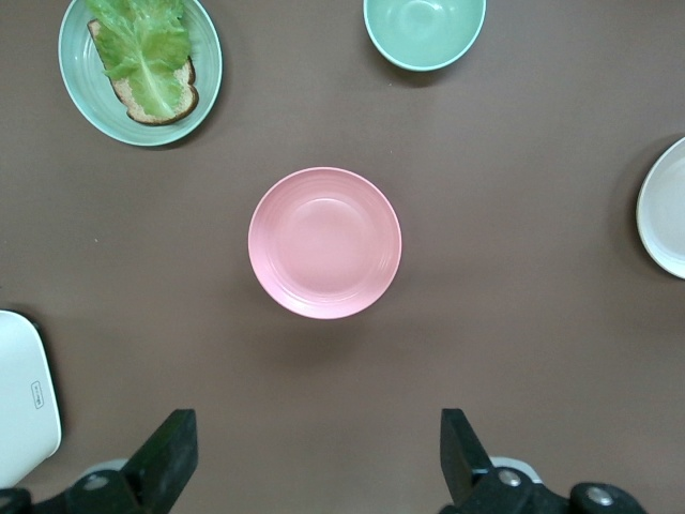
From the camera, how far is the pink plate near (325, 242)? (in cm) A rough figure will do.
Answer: I'd say 56 cm.
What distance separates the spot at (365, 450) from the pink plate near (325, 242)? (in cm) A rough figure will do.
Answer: About 32 cm apart.
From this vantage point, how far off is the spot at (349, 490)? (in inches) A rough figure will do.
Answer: Looks like 25 in.
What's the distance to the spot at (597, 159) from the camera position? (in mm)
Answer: Close to 527 mm.
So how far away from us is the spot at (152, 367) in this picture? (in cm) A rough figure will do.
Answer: It's 60 cm away.
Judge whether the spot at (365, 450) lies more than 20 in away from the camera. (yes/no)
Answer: Yes.
